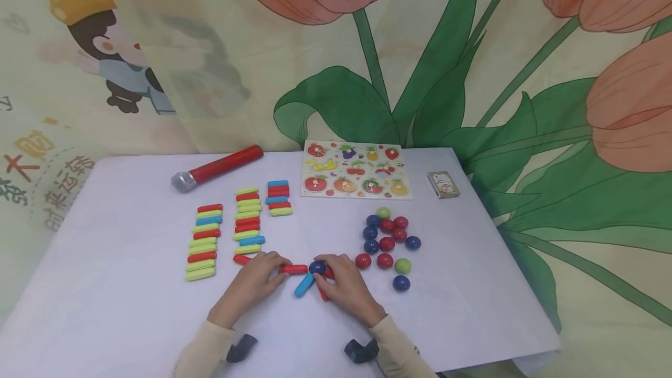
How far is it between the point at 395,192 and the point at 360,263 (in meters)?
0.24

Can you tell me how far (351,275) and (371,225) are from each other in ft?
0.53

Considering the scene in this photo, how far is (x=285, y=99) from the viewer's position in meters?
0.59

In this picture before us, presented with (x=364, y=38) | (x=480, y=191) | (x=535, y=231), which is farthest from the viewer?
(x=480, y=191)

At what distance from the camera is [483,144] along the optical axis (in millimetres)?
705

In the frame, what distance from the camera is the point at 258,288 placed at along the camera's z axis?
1.355 ft

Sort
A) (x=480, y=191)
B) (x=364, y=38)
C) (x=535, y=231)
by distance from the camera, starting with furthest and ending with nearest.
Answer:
(x=480, y=191), (x=535, y=231), (x=364, y=38)

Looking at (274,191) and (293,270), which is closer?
(293,270)

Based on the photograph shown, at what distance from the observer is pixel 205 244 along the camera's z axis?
0.52 m

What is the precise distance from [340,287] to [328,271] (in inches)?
2.76

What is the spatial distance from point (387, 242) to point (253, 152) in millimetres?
437

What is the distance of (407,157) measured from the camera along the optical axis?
2.447 feet

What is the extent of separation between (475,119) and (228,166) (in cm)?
68.5

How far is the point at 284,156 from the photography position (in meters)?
0.69

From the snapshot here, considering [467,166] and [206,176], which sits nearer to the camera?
[206,176]

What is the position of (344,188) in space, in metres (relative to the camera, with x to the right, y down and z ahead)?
(0.019, -0.002, 0.657)

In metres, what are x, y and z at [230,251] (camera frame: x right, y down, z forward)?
(-0.225, 0.145, 0.521)

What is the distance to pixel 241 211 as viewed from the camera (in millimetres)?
575

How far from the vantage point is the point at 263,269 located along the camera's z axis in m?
0.43

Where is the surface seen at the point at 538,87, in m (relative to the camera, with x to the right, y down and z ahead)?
(0.445, -0.250, 0.547)

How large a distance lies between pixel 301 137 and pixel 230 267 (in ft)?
1.39

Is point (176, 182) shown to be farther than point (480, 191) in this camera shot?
No

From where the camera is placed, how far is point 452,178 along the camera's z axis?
0.70 m
